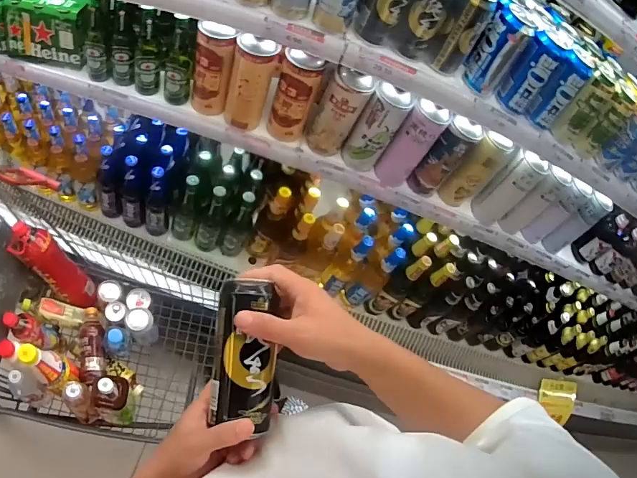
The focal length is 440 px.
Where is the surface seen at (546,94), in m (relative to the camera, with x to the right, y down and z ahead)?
(0.421, -0.230, 0.674)

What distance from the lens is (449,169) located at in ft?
2.84

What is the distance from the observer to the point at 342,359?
436 millimetres

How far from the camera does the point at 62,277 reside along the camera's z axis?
0.88 metres

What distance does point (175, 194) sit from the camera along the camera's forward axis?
1038 millimetres

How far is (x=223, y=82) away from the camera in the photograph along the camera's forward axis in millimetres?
791

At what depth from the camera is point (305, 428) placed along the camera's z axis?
40.6cm

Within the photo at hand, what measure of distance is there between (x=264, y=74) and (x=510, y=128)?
1.509 ft

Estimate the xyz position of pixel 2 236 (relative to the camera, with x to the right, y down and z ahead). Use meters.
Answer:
(-0.654, 0.006, 0.750)

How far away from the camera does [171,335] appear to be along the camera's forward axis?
1.03 meters

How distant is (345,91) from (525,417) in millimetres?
606

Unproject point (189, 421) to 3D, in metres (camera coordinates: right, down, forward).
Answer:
(-0.125, 0.196, 0.426)

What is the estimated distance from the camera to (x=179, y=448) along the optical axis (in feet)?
1.27

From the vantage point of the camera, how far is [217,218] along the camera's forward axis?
101.2 centimetres
